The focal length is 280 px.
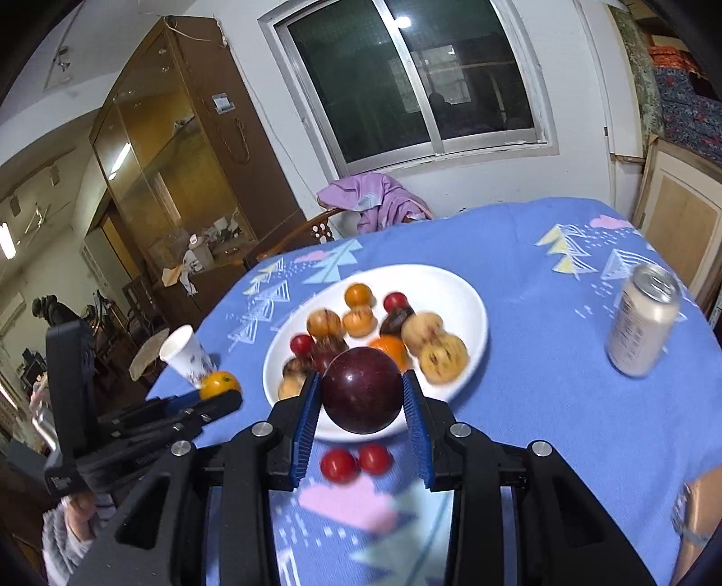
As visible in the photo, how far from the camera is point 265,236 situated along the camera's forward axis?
1221 mm

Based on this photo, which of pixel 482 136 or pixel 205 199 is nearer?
pixel 482 136

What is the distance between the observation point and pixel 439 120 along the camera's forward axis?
109.0 centimetres

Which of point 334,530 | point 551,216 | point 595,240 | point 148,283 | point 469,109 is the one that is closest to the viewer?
point 334,530

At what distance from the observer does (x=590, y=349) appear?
209mm

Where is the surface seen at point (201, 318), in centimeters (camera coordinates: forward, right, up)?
(148.5, -97.6, -6.6)

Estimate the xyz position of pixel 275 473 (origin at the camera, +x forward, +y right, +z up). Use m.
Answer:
(0.064, -0.024, -0.045)

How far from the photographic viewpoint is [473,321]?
0.879 ft

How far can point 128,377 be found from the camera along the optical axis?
78.98 inches

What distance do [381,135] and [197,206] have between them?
3.425ft

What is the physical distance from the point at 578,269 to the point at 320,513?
0.410 m

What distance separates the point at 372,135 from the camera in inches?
50.07

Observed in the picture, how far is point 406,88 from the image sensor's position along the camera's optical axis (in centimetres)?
103.2

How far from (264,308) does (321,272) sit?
13.0 centimetres

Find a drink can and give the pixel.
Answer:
[641,334]

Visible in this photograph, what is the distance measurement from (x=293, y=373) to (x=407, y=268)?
205mm

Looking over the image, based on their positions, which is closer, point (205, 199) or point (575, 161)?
point (575, 161)

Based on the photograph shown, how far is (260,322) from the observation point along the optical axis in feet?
1.564

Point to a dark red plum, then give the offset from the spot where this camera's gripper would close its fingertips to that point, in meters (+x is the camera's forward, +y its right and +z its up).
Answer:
(362, 390), offset (-0.022, -0.001, 0.003)
